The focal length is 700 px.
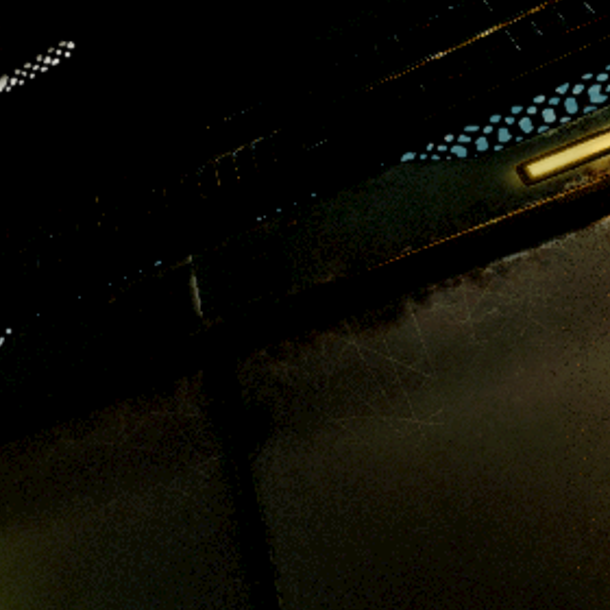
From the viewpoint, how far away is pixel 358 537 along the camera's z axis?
209cm

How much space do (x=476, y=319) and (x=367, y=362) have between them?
334mm

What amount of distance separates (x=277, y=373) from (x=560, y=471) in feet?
2.61

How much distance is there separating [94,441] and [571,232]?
1.66 metres

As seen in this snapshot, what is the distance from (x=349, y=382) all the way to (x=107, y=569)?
953 millimetres

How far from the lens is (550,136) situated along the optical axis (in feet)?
7.37

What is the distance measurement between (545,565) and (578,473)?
226mm

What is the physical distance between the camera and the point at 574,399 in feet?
6.67

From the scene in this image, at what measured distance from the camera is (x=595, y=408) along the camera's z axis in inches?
79.2

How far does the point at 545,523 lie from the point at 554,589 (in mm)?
135

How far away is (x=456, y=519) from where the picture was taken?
203 centimetres

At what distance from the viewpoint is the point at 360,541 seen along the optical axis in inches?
82.1

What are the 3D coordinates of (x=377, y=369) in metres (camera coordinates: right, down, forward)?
(0.19, 0.16, 2.23)

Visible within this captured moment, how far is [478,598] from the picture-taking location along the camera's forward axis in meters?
1.96

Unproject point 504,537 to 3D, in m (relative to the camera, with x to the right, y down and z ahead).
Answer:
(0.45, 0.53, 1.98)

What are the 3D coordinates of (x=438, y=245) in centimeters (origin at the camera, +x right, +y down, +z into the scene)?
(38, -21, 226)

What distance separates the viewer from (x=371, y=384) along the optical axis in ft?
7.28

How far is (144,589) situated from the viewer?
2.23m
